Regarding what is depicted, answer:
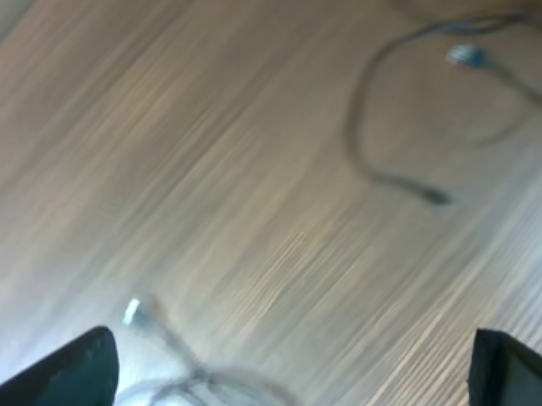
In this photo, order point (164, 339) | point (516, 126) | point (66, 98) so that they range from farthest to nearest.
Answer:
point (66, 98) → point (164, 339) → point (516, 126)

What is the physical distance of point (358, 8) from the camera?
44.7 cm

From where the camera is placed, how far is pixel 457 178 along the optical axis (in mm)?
423

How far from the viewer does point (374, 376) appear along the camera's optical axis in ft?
1.391

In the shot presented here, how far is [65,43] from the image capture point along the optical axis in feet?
1.608

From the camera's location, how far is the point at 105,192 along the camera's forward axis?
18.61 inches

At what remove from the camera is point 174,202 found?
462 millimetres

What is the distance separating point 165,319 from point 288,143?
20.1 centimetres

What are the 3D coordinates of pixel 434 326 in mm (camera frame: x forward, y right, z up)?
(418, 146, -109)

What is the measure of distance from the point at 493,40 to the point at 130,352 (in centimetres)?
45.0

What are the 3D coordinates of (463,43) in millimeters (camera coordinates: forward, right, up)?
(430, 183, 152)

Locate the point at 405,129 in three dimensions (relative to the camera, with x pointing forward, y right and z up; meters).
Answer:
(0.433, 0.126, 0.069)

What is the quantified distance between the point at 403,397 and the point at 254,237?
0.195 meters

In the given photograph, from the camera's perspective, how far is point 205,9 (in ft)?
1.544

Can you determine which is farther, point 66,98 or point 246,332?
point 66,98

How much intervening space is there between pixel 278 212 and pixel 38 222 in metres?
0.238

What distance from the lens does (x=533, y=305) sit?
407 mm

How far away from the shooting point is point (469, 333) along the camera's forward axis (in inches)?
16.29

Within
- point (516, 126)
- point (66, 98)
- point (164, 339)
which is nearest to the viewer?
point (516, 126)

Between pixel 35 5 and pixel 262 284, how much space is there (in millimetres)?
373

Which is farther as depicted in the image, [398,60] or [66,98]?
[66,98]

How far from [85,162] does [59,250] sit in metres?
0.089
